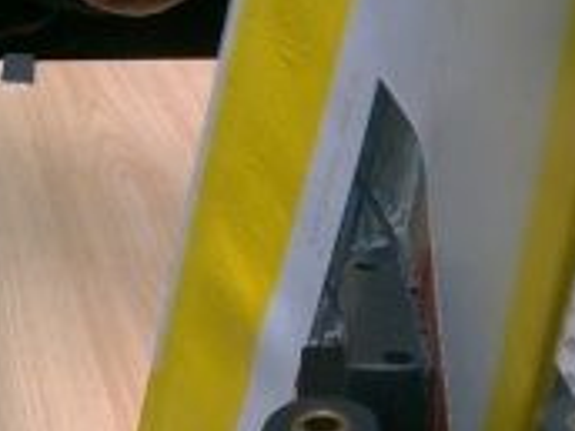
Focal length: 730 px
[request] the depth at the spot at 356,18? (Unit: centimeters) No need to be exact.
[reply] 14
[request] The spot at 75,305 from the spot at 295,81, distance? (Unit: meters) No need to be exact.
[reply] 0.22
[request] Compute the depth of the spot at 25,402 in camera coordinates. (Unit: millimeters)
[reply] 297
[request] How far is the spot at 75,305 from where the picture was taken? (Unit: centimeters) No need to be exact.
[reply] 35
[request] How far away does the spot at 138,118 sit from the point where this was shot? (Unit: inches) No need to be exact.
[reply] 20
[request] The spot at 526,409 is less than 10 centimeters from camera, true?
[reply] yes
